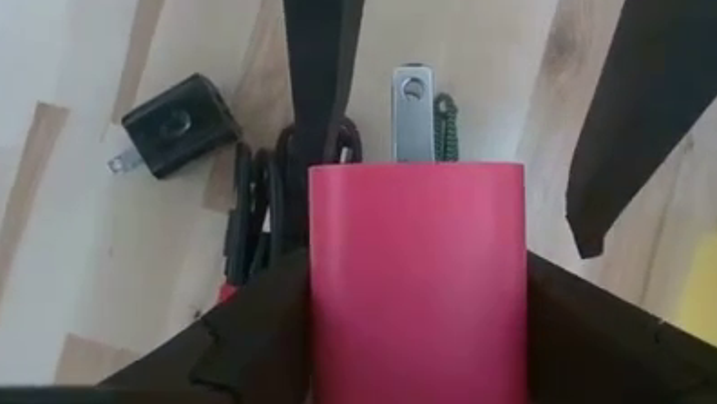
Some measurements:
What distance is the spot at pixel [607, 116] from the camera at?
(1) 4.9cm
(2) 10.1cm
2
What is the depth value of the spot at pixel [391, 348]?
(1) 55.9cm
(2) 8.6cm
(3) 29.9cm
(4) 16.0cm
2
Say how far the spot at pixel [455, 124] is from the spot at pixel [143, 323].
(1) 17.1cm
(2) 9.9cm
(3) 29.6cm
1
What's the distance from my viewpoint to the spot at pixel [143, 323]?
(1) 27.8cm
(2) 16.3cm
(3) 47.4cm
1
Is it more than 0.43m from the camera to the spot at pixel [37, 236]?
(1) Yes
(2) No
2
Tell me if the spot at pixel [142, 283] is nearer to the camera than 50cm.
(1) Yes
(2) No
1
